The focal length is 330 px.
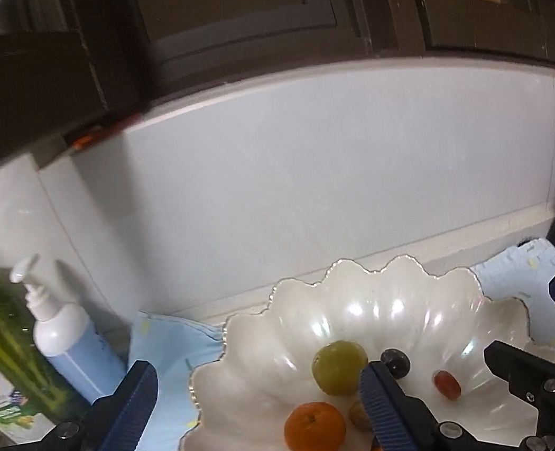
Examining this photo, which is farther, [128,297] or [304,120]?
[128,297]

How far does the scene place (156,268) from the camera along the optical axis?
0.290 meters

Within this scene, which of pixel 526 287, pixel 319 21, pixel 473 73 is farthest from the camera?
pixel 319 21

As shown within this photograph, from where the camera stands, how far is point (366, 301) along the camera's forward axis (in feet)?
0.978

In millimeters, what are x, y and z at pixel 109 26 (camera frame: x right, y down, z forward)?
(-137, -180, 214)

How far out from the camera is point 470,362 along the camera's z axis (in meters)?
0.226

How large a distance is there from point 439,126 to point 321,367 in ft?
0.822

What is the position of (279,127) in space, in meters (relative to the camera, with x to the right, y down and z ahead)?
(0.003, -0.081, 0.259)

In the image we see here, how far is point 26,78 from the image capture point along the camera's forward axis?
0.126 metres

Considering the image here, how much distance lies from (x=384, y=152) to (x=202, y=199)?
0.168 meters

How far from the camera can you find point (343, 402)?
0.234m

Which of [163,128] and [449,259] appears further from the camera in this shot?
[449,259]

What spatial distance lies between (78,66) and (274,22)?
0.258 meters

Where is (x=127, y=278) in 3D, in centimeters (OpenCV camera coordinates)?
(-14.4, 4.8, 28.7)

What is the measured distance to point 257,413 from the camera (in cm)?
23.5

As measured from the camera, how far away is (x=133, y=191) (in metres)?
0.255

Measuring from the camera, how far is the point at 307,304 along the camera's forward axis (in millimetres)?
301

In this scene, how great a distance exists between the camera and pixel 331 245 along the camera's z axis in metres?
0.318

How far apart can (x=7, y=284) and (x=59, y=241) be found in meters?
0.067

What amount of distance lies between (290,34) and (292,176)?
0.697ft

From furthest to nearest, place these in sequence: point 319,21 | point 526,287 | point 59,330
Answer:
point 319,21
point 526,287
point 59,330

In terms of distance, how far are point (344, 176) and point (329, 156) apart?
24 millimetres

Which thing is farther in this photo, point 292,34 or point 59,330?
point 292,34
